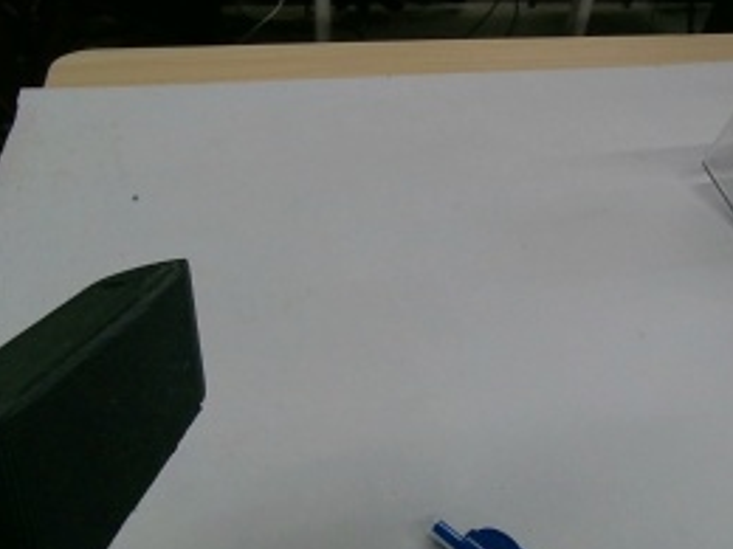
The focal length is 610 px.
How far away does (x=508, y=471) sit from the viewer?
193 millimetres

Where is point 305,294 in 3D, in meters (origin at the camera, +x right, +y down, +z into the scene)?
(-0.023, 0.008, 0.251)

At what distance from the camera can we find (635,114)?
14.42 inches

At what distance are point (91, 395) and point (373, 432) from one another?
0.146 metres

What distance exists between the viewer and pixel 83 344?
0.069m

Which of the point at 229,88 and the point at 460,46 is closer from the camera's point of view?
the point at 229,88

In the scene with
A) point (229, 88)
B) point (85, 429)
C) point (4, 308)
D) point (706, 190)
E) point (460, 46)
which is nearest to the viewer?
point (85, 429)

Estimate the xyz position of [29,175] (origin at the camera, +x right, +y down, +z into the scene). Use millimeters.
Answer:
(-151, -45, 303)

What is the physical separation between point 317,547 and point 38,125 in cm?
26.5

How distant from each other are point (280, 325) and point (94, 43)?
1.724 meters

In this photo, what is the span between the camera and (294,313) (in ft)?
0.798

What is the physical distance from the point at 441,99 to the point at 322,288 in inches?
6.85

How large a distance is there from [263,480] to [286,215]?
13.0 centimetres

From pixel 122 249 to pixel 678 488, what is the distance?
0.231 metres

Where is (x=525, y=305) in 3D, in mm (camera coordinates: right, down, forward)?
(66, 13, 247)

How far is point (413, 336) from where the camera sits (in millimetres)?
235

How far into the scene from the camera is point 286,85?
37.6 cm

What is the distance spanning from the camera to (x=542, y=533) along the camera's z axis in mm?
178

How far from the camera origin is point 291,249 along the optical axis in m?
0.270

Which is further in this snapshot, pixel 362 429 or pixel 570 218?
pixel 570 218

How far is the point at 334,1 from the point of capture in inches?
76.55

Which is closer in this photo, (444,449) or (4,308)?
(444,449)

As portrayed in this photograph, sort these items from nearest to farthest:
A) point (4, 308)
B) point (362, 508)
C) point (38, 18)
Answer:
point (362, 508)
point (4, 308)
point (38, 18)
